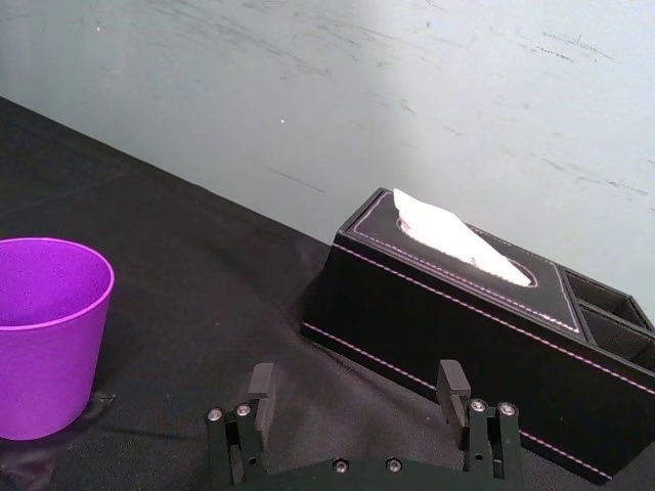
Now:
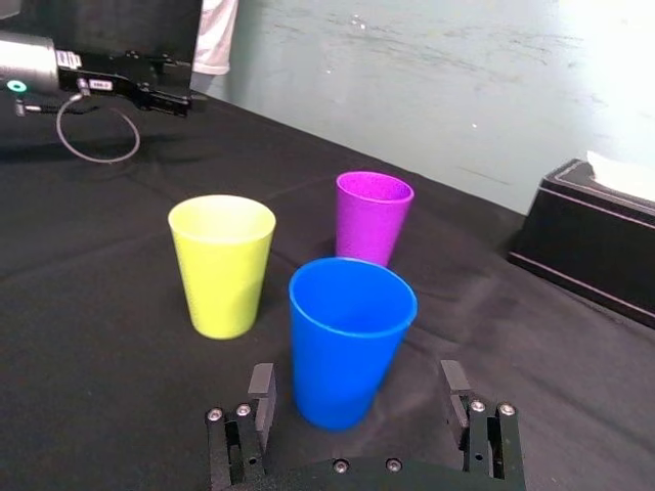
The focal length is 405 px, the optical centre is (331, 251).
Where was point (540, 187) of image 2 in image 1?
[335, 243]
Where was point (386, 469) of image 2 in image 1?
on the gripper
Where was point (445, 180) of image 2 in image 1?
[253, 182]
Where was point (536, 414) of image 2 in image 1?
out of view
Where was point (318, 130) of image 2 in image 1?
[92, 106]
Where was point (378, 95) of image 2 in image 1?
[166, 70]
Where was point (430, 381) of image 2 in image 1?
out of view
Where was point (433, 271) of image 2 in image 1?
[183, 376]
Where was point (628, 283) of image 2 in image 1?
[436, 366]
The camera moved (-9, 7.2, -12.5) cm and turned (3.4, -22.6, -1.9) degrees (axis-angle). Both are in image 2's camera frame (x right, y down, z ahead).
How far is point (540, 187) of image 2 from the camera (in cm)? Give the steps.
Same point in image 1: (335, 243)
Lens distortion: small
Without the rotation = (335, 243) rotated by (-3.4, 22.6, 1.9) degrees = (504, 271)
Shift in y = 271 - 187 = 84 px
Pixels from centre = 271 - 251 = 20 px
Depth = (focal length * move down - pixels from centre * move ahead) / shift = (405 * 7.2 - 20 * (-12.5)) / 84 = (2916 - (-250)) / 84 = 3166 / 84 = 37.7 cm
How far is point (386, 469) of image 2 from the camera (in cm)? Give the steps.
Same point in image 1: it moves with the camera, so can't triangulate
Depth ≈ 11.5 cm
